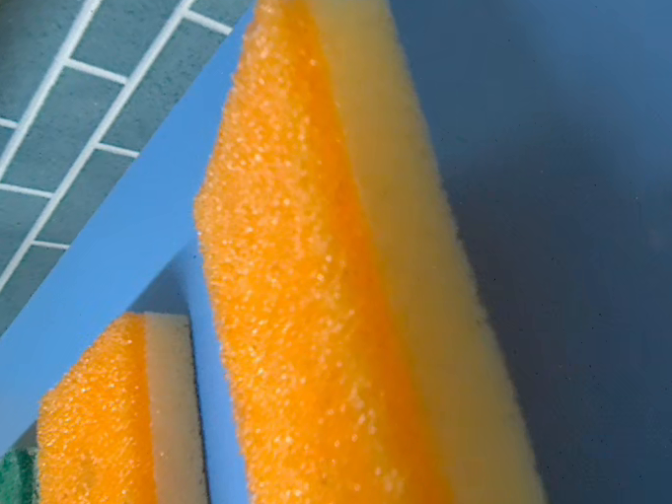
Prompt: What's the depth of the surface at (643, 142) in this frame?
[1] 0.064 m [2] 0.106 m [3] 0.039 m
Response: 2

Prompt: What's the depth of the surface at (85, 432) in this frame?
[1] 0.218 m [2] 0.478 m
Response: 1

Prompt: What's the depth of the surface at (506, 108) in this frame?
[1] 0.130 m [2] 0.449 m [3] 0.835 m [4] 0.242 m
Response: 1

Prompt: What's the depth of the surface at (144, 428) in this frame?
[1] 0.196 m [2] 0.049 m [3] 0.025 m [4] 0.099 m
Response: 1

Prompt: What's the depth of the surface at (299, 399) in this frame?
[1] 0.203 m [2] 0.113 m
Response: 2

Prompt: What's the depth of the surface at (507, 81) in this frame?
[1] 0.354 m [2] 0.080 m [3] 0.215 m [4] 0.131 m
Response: 4

